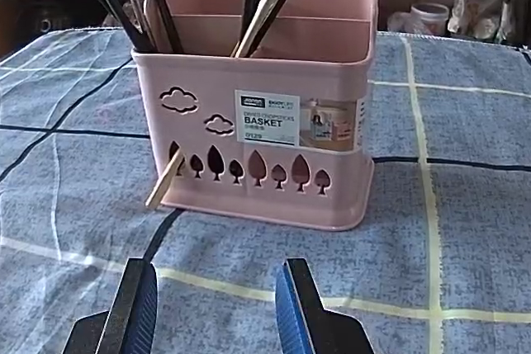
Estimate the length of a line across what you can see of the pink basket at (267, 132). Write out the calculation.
Real span ≈ 13.6 cm
Opposite edges: (143, 97), (366, 104)
Span in the image = √((366 − 143)² + (104 − 97)²) = 223 px
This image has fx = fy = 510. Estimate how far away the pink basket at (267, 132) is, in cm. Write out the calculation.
Depth = focal length × real span ÷ span in the image = 510 × 13.6 ÷ 223 = 31.1 cm
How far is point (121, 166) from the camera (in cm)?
39.9
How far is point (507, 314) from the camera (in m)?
0.225
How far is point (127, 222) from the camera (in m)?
0.331
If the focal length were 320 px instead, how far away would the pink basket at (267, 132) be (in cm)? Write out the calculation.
Depth = focal length × real span ÷ span in the image = 320 × 13.6 ÷ 223 = 19.5 cm
